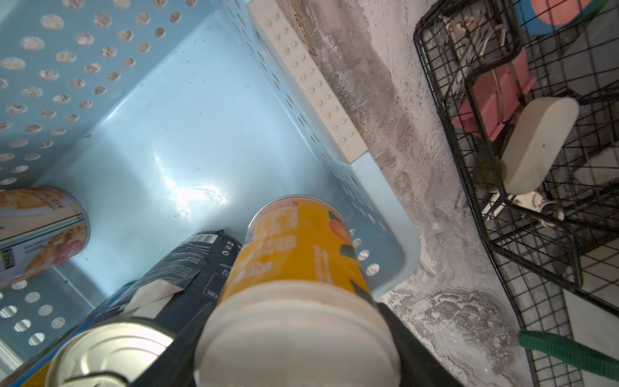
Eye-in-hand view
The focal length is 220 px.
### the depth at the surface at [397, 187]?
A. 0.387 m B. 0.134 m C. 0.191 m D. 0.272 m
C. 0.191 m

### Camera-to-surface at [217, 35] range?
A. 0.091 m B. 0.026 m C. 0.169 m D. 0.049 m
C. 0.169 m

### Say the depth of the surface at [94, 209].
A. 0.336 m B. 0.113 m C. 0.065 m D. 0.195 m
D. 0.195 m

